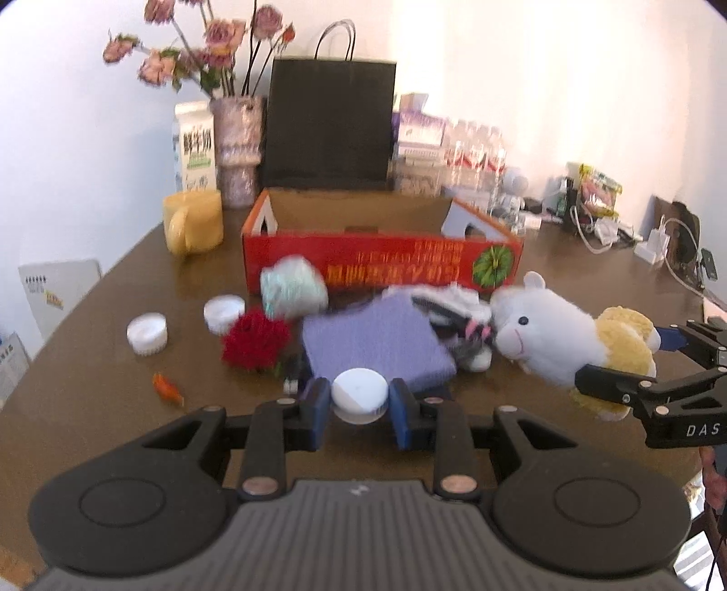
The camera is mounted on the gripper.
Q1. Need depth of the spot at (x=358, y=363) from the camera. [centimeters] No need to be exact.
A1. around 23 centimeters

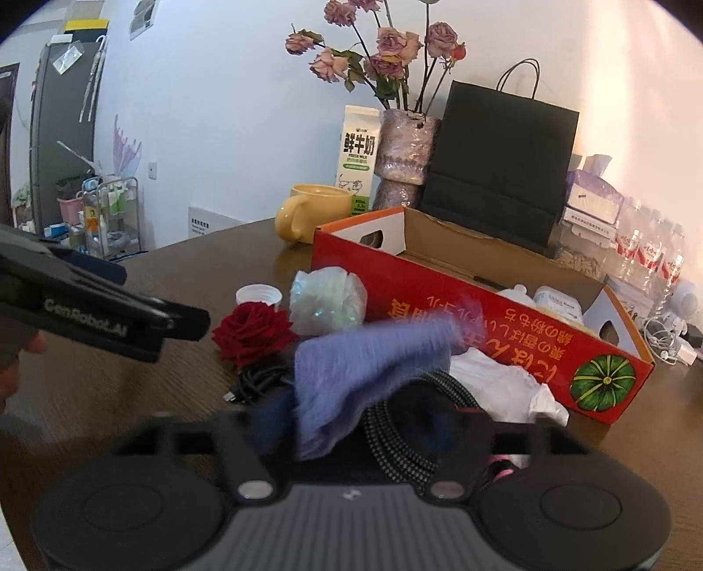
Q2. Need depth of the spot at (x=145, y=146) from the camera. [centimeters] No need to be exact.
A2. around 126 centimeters

